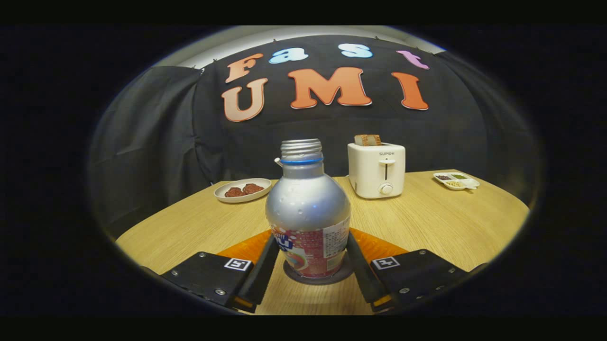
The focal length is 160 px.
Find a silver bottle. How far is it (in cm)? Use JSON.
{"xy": [308, 202], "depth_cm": 9.6}
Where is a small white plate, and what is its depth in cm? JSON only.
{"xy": [260, 181], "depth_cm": 61.2}
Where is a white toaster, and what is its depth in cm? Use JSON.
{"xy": [376, 161], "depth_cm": 37.8}
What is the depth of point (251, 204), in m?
0.469
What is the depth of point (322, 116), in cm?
73.4
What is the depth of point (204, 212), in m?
0.418
